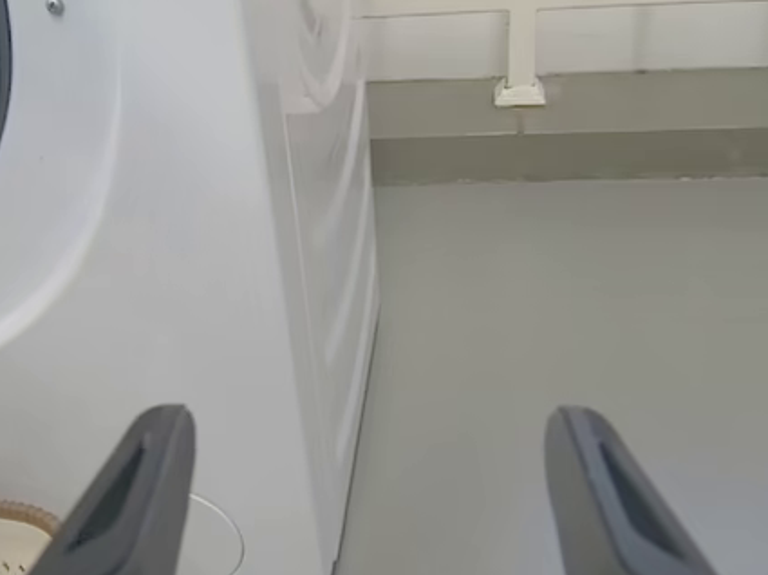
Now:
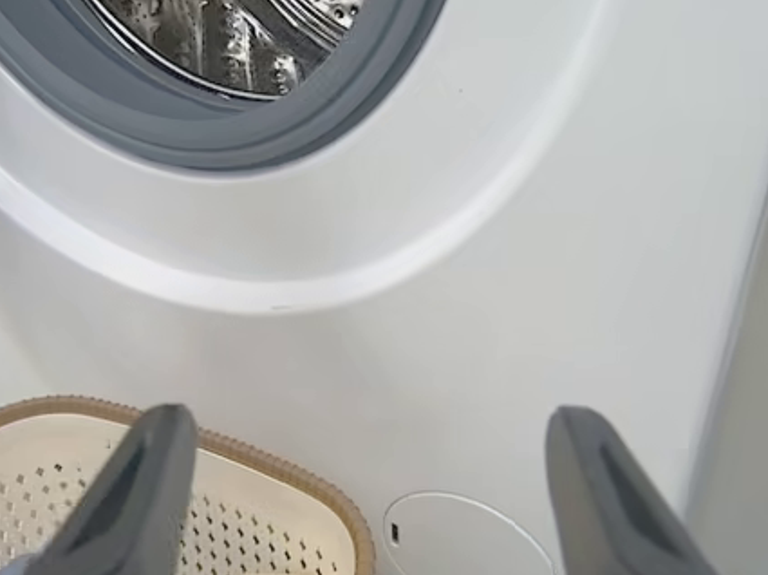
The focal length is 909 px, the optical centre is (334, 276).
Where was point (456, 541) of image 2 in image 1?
hidden
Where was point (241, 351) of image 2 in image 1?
out of view
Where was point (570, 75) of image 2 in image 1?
[112, 134]
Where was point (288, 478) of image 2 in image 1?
out of view
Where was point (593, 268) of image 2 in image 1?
[171, 274]
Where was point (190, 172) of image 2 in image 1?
out of view
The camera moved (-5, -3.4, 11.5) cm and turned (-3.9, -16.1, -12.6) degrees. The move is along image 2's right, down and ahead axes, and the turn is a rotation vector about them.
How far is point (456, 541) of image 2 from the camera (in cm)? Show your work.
In image 1: hidden, so can't triangulate
Depth by eye ≈ 49.2 cm
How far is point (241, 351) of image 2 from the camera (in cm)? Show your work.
In image 1: out of view, so can't triangulate
Depth by eye ≈ 49.3 cm
